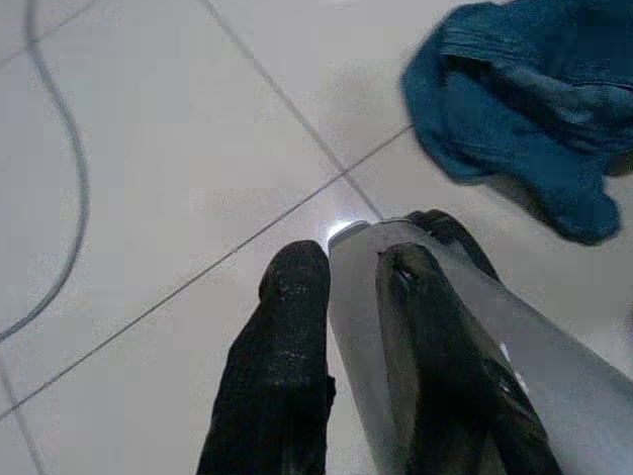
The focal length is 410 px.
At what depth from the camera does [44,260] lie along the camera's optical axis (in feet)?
2.155

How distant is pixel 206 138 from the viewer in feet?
2.191

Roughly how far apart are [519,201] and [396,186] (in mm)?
174

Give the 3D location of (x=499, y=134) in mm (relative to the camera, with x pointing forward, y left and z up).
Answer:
(559, -250, 140)

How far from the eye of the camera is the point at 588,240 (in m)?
0.561

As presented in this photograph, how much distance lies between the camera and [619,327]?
54.6 centimetres

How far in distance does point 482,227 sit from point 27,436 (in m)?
0.720

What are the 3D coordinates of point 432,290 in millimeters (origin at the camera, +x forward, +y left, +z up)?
(74, -21, -10)

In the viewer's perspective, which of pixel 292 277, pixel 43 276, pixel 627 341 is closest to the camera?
pixel 292 277

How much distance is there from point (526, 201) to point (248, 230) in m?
0.406

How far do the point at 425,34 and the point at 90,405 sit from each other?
744mm

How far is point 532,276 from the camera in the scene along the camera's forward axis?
1.835 ft

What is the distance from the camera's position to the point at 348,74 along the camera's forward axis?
0.657 meters

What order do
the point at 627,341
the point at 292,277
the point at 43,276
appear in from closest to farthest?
the point at 292,277, the point at 627,341, the point at 43,276

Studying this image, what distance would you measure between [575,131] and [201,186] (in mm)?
542

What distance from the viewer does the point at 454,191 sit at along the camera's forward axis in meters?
0.598

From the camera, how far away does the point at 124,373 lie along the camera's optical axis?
602 mm

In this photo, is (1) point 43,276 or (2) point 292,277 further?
(1) point 43,276

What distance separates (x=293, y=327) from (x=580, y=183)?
606 mm

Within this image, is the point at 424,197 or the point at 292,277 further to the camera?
the point at 424,197

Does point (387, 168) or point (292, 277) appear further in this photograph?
point (387, 168)

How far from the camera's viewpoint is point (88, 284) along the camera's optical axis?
0.638 metres

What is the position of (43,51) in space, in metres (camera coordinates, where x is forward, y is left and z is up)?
(0.754, 0.496, 0.340)
